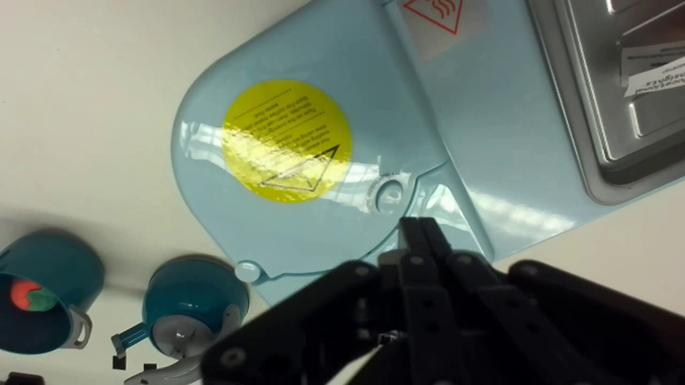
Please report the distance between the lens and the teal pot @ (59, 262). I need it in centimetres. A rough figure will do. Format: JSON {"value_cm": 42}
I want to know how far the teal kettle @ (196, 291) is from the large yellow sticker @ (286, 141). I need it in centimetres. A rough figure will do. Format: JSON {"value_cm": 31}
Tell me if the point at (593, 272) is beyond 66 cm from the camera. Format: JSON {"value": false}
